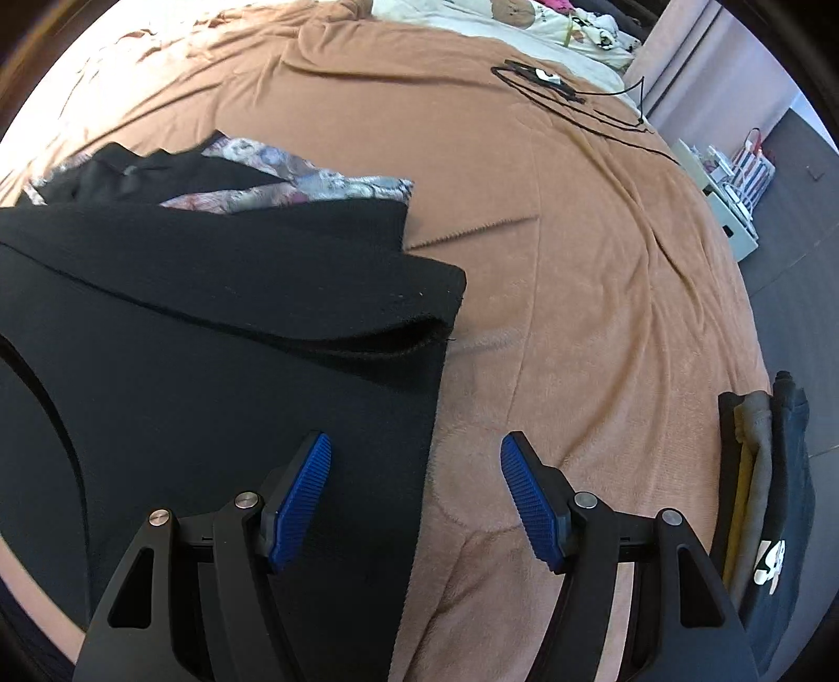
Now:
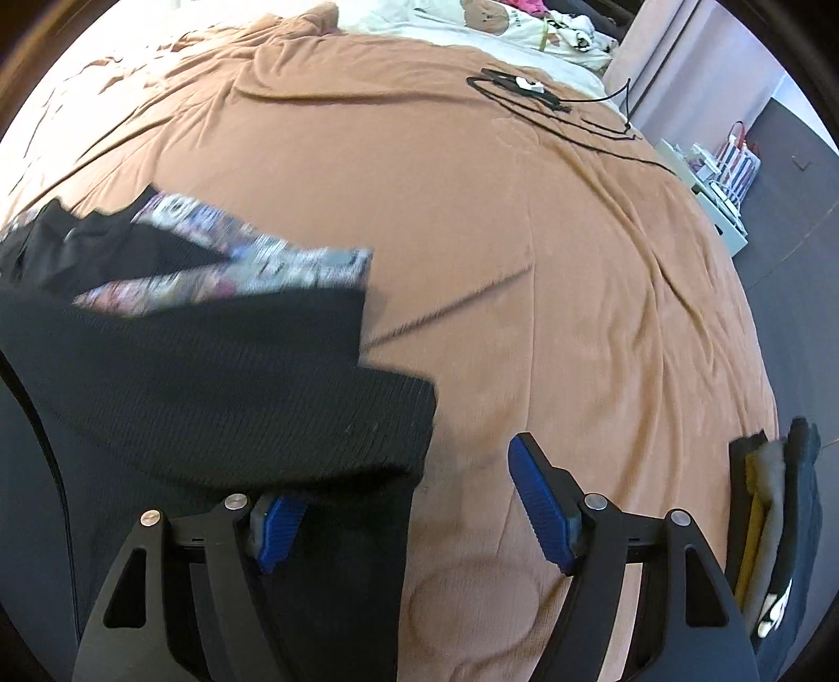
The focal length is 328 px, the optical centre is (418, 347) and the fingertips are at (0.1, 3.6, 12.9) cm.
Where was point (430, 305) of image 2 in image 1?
[456, 229]
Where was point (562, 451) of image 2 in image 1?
[560, 349]
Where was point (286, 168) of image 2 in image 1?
[334, 130]
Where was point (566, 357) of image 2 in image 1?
[563, 284]
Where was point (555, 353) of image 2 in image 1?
[554, 279]
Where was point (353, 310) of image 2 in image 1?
[396, 224]
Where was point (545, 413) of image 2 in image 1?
[544, 319]
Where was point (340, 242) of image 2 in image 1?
[388, 175]
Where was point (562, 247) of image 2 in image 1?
[565, 206]
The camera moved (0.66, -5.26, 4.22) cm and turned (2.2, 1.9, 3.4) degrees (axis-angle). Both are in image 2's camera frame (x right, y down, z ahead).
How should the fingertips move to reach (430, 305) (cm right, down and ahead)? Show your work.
In image 1: (456, 229)
Lens distortion: too large to triangulate
Depth: about 18.5 cm
Right of the camera = (x - centre x) * depth / focal length = (430 - 418) * 18.5 / 328 = 0.7 cm
Down from the camera = (y - centre y) * depth / focal length = (305 - 347) * 18.5 / 328 = -2.4 cm
From the fingertips = (right, down, depth) - fingertips = (0.7, -2.4, 18.5) - (0.1, 3.6, 12.9) = (0.6, -6.0, 5.6) cm
Between the fingers? no
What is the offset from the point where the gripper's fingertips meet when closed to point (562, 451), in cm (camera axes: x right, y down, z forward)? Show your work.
In image 1: (560, 349)
Lens distortion: too large to triangulate
Depth: about 15.9 cm
Right of the camera: about 7.8 cm
Down from the camera: about 5.6 cm
From the fingertips = (right, down, depth) - fingertips = (7.8, 5.6, 15.9) - (0.1, 3.6, 12.9) = (7.7, 2.0, 3.0) cm
Between the fingers? no
